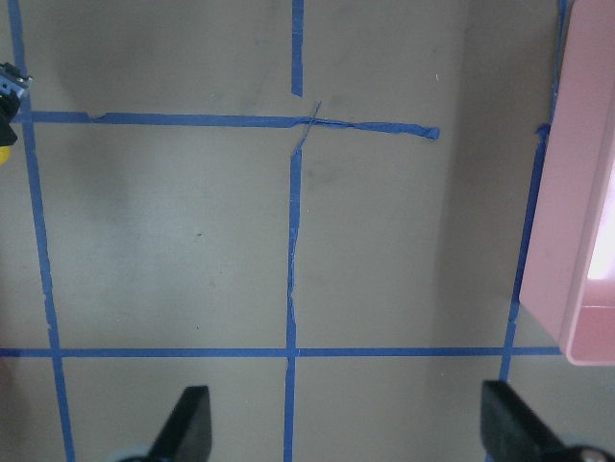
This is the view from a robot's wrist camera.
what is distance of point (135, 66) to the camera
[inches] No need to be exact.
The depth is 16 inches.
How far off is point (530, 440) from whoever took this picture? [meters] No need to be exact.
The depth is 0.11 meters.
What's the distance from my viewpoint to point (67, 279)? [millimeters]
That's 444 millimeters.
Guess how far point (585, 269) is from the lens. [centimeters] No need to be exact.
36 centimeters or so.
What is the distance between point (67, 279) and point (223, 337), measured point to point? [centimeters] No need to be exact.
It's about 17 centimeters.
